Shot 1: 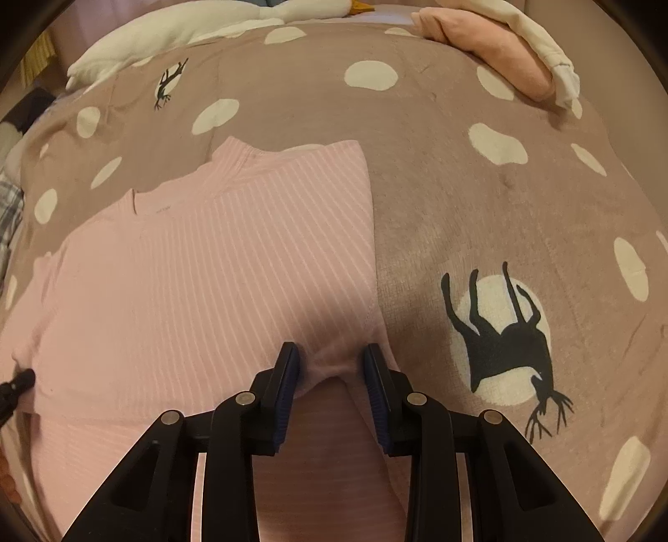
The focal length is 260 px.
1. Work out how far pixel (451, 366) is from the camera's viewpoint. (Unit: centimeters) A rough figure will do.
11 cm
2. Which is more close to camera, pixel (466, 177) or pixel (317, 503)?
pixel (317, 503)
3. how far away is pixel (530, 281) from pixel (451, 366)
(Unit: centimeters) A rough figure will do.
8 cm
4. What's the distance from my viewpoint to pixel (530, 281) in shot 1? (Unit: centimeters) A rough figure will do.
12 cm
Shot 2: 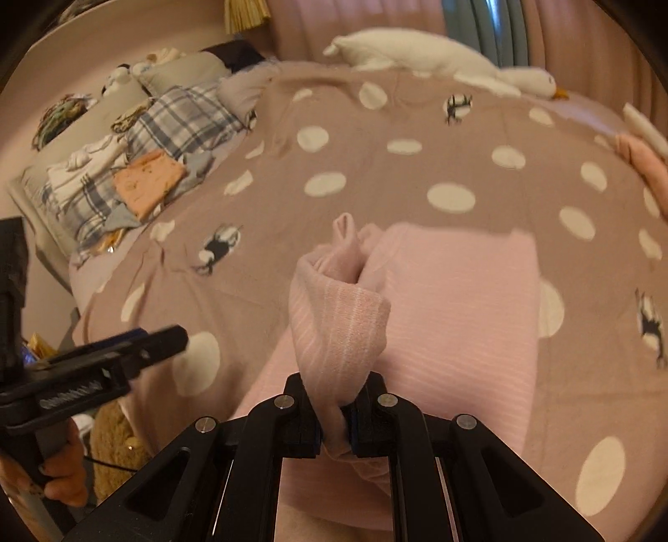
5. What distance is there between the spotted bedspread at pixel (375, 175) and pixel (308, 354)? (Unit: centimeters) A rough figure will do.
36 cm
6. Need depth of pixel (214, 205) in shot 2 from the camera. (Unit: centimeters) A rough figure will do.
43 cm
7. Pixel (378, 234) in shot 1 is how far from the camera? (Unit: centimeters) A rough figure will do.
15 cm
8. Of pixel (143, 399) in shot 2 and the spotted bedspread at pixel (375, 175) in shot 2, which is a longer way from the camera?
the spotted bedspread at pixel (375, 175) in shot 2
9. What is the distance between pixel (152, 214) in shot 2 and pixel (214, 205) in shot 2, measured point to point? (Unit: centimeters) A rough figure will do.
23 cm
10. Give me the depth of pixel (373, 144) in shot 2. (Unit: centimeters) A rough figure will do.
45 cm
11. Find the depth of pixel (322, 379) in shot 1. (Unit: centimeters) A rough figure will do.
11 cm
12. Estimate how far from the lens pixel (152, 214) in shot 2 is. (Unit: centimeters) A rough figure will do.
50 cm
